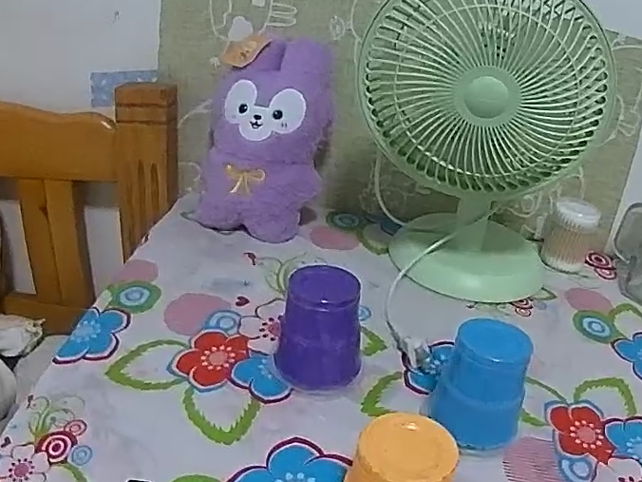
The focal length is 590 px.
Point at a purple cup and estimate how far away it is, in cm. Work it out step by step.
Position in the image: (320, 325)
Edges: (318, 264), (318, 391)
Size in the image = 391 - 264 = 127 px
Actual size ~ 9.3 cm
Depth = focal length * actual size / size in the image = 590 * 9.3 / 127 = 43.2 cm
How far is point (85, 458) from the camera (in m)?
0.340
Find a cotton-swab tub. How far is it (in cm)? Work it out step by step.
Position in the image: (572, 233)
Edges: (565, 271), (583, 199)
Size in the image = sqrt((583 - 565)**2 + (271 - 199)**2) = 74 px
Actual size ~ 8.9 cm
Depth = focal length * actual size / size in the image = 590 * 8.9 / 74 = 71.0 cm
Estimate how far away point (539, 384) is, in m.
0.491
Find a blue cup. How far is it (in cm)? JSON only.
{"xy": [484, 382], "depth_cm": 38.3}
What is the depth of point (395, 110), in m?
0.468
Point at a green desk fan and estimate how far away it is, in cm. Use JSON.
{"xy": [484, 111], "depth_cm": 44.4}
